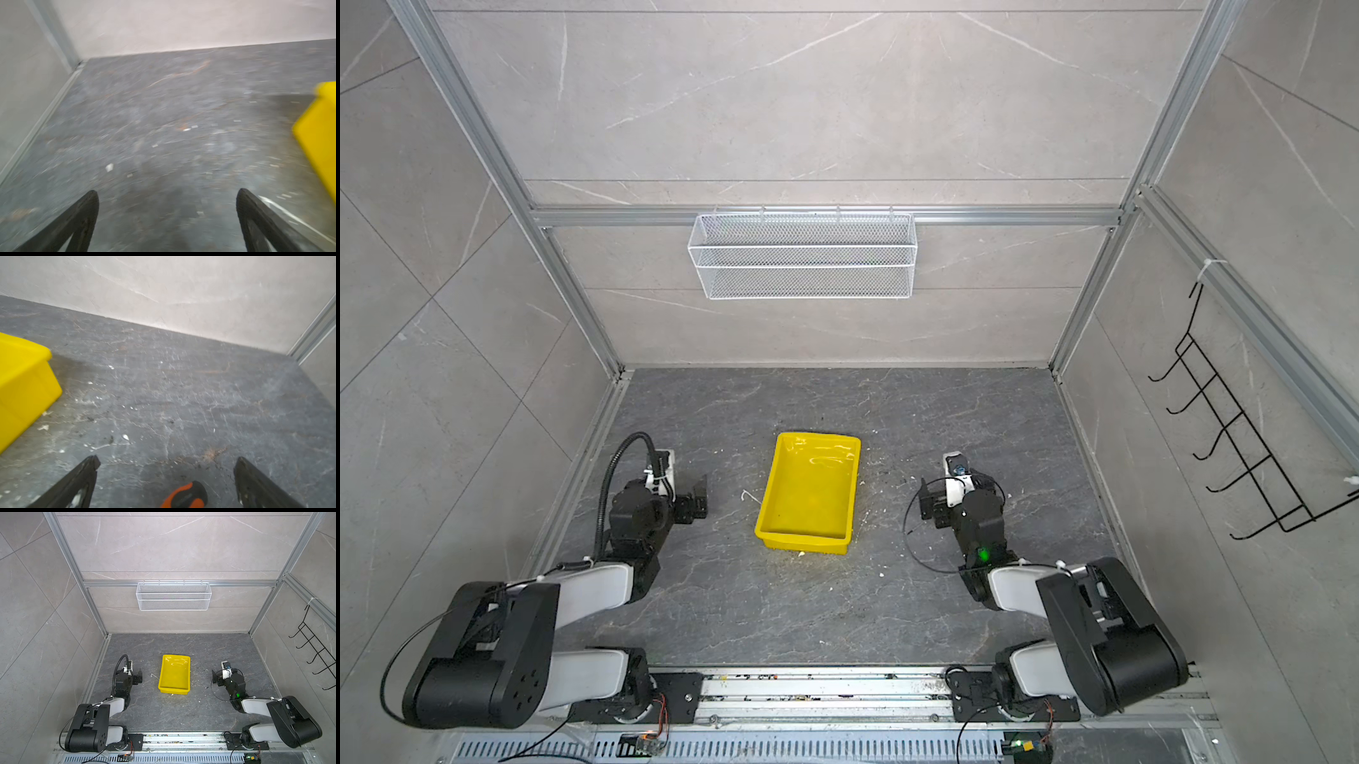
gripper pushed 3 cm where it points... still short of the screwdriver located at column 184, row 495? (yes/no)

no

how much do we shift the wrist sideways to center the fingers on the screwdriver located at column 184, row 495

Probably 1.7 cm right.

